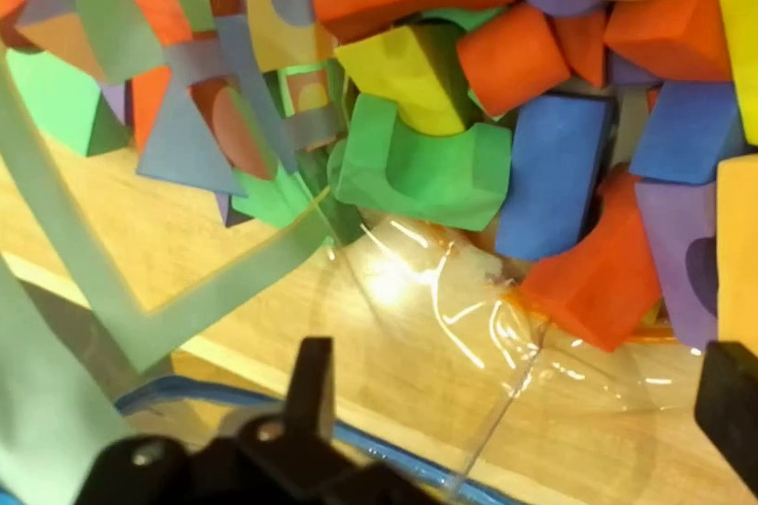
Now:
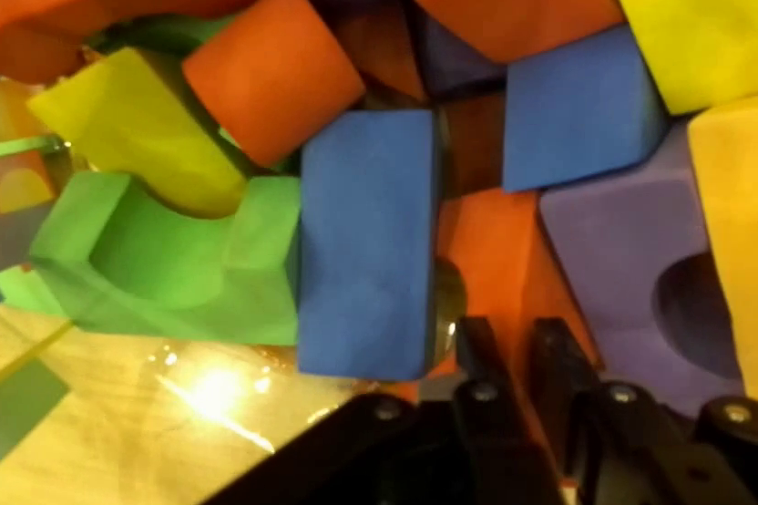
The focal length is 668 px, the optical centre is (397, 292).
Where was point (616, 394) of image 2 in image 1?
on the gripper
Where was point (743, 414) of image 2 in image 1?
on the gripper
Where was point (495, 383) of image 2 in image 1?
on the gripper
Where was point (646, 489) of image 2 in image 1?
on the gripper
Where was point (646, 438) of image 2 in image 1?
on the gripper
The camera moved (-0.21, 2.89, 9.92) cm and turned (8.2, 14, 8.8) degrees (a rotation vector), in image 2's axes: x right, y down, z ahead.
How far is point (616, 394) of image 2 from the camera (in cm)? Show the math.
In image 1: it moves with the camera, so can't triangulate
Depth ≈ 12.6 cm
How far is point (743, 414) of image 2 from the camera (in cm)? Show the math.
In image 1: it moves with the camera, so can't triangulate
Depth ≈ 11.7 cm
